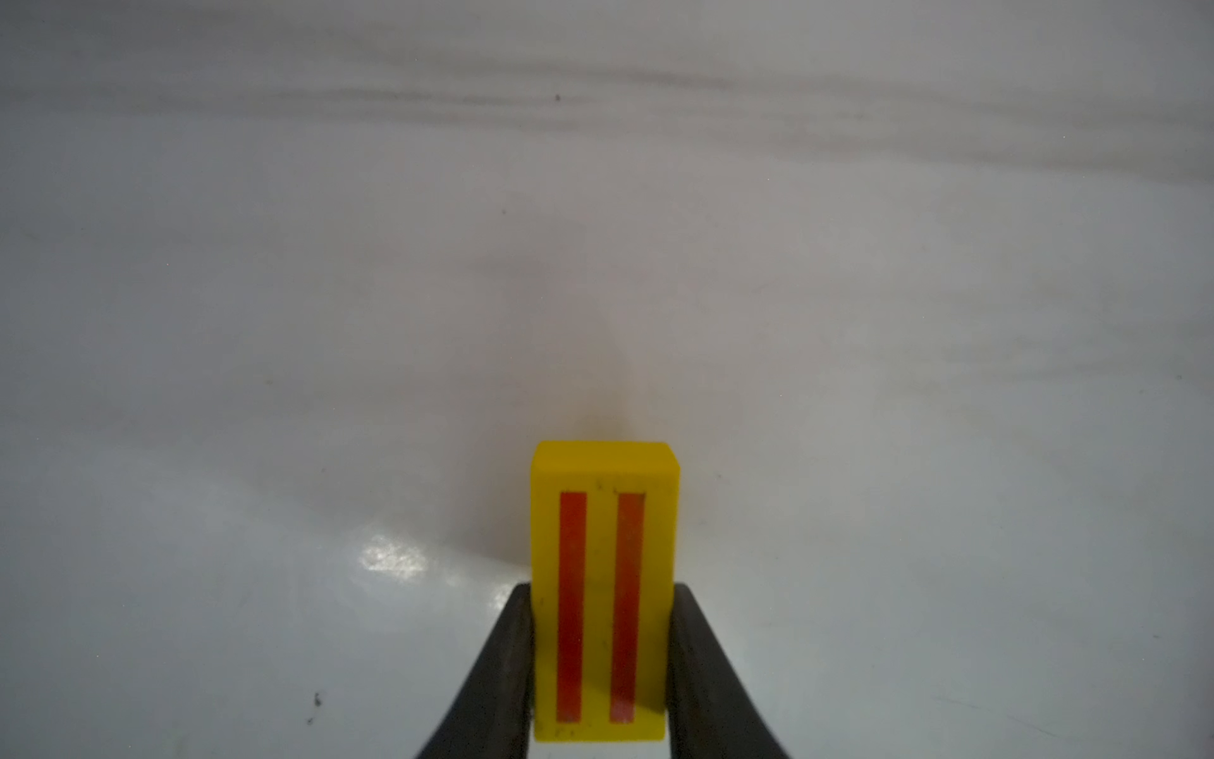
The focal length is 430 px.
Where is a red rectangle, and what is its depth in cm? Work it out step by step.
Location: (630, 523)
Edge pixels: (621, 722), (631, 494)
Size in pixels = √((631 - 621)² + (722 - 494)²) = 228 px
True size ≈ 4.4 cm
Distance from the camera = focal length · true size / size in pixels = 430 · 4.4 / 228 = 8.3 cm
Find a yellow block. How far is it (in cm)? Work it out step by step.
Location: (604, 488)
Edge pixels: (532, 590), (673, 592)
Size in pixels = √((673 - 532)² + (592 - 590)²) = 141 px
True size ≈ 2.6 cm
Distance from the camera = focal length · true size / size in pixels = 430 · 2.6 / 141 = 7.9 cm
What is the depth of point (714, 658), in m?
0.072
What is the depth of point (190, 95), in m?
0.082
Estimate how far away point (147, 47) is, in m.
0.080
